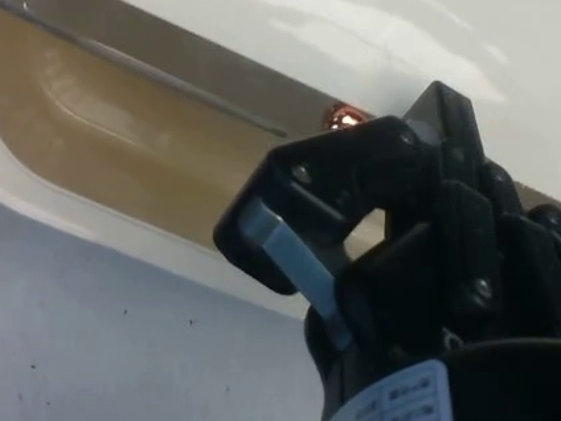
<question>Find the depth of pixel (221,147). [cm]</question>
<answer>53.9 cm</answer>
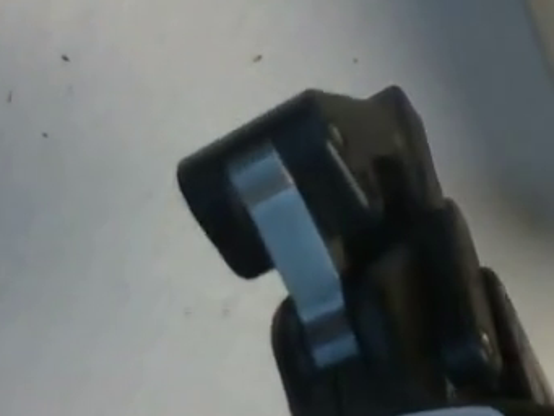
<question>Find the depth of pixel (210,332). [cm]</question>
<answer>42.9 cm</answer>
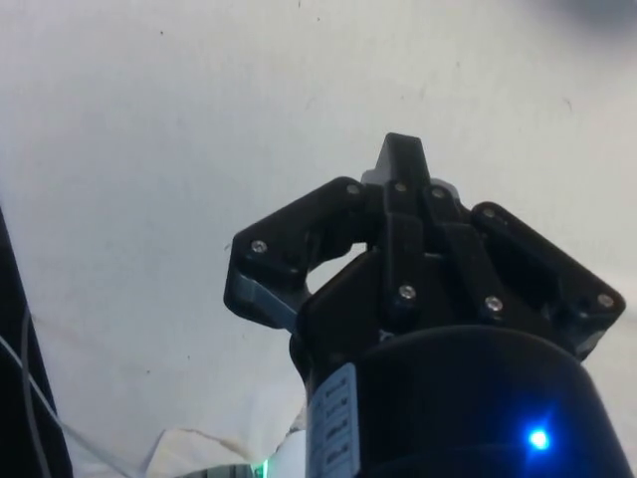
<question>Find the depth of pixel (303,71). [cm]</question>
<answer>52.1 cm</answer>
